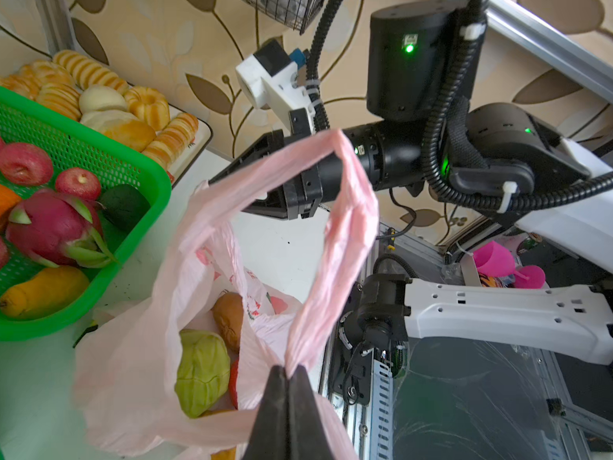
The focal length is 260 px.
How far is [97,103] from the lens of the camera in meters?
0.449

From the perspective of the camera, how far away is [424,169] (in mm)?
208

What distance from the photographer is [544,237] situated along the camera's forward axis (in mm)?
223

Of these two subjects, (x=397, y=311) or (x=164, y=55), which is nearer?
(x=397, y=311)

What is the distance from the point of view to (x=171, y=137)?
51.6 centimetres

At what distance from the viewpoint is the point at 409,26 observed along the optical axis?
16.2 cm

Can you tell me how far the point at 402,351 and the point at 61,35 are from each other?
90.5 centimetres

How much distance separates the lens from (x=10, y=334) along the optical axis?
0.228 metres

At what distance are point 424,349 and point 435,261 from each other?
0.774 feet

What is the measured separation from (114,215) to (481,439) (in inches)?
27.33

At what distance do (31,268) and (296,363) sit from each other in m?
0.438

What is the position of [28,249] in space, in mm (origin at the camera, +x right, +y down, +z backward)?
(-326, 21, -286)

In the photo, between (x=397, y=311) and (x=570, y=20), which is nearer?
(x=397, y=311)

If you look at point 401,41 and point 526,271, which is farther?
point 526,271

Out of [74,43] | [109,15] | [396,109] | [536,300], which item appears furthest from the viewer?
[74,43]

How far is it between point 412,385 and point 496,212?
38.7 centimetres

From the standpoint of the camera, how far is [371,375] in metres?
0.450

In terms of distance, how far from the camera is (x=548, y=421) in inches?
21.91

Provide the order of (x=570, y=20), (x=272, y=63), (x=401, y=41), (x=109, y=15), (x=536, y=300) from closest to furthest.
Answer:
(x=401, y=41) → (x=272, y=63) → (x=536, y=300) → (x=570, y=20) → (x=109, y=15)

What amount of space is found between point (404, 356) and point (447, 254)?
0.305 m

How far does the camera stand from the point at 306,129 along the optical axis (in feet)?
0.629

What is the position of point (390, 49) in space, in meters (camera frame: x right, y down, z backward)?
(0.053, -0.109, -0.173)

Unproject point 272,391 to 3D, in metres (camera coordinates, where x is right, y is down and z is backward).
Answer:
(-0.010, 0.045, -0.078)
